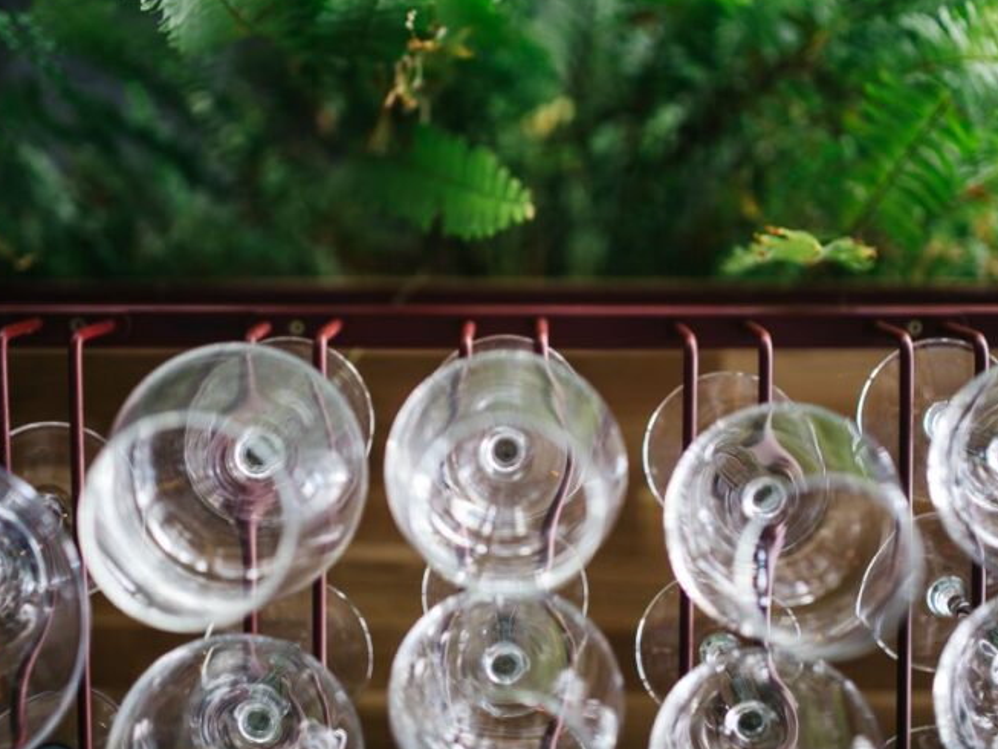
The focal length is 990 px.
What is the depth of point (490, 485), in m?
0.497
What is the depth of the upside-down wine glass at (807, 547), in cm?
50.3
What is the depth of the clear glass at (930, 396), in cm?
59.9
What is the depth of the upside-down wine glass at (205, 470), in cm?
49.7
